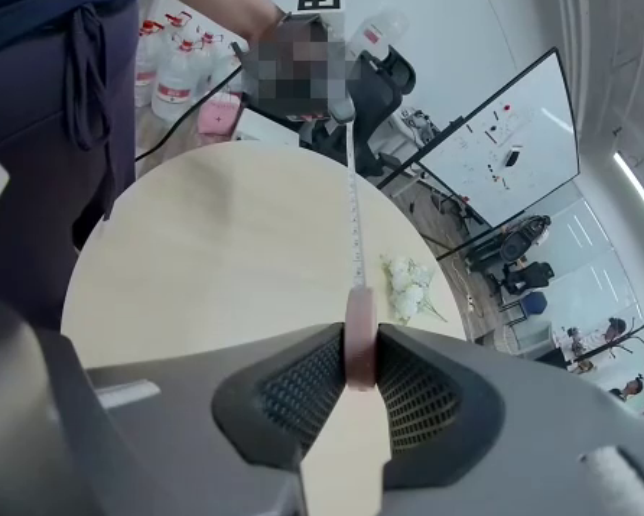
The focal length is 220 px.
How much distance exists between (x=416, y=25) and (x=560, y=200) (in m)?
4.025

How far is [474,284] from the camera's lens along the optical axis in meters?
2.904

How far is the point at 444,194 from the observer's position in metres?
3.596

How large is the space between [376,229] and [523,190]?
1381 mm

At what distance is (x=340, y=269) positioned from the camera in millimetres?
498

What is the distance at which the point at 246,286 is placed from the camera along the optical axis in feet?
1.206

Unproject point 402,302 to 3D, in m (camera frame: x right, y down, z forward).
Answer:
(0.188, 0.112, 0.504)

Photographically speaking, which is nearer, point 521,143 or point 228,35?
point 521,143

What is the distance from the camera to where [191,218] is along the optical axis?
353 mm

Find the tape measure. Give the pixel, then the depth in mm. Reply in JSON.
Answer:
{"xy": [360, 351], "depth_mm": 99}

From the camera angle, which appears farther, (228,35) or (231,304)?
(228,35)

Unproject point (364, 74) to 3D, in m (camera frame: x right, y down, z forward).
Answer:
(0.196, -1.002, 0.927)

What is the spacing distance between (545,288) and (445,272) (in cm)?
251.7

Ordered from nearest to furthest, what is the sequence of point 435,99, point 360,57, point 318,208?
point 318,208 < point 360,57 < point 435,99

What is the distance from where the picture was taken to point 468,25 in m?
0.954

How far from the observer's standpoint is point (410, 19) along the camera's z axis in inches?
39.23

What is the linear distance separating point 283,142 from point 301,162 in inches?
37.37

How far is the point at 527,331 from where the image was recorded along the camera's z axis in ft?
9.701
